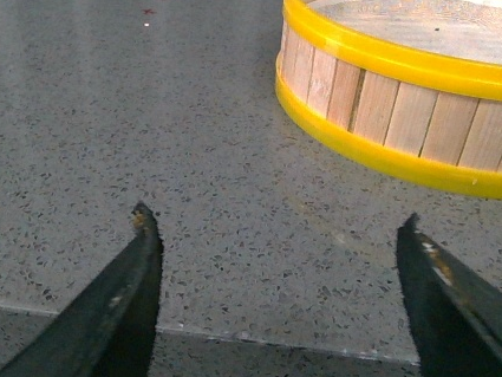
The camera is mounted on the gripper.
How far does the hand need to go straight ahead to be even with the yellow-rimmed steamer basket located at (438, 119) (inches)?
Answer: 4.6
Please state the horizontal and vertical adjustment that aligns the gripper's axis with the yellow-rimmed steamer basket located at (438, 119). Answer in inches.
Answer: right: 3.4, then down: 1.2
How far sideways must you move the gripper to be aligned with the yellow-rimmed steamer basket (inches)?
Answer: right: 3.4
